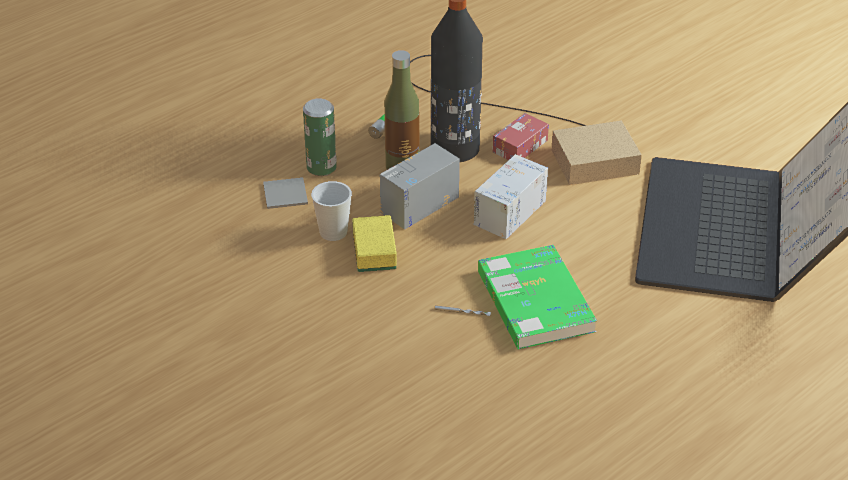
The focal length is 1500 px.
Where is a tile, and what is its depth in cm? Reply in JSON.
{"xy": [285, 193], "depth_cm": 258.2}
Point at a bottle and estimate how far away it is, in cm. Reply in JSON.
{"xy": [456, 82], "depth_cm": 254.6}
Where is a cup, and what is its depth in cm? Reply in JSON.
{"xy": [332, 209], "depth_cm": 243.8}
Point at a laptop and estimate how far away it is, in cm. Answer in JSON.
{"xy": [746, 220], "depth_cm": 251.3}
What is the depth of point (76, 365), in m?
2.272
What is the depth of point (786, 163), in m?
2.605
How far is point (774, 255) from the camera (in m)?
2.446
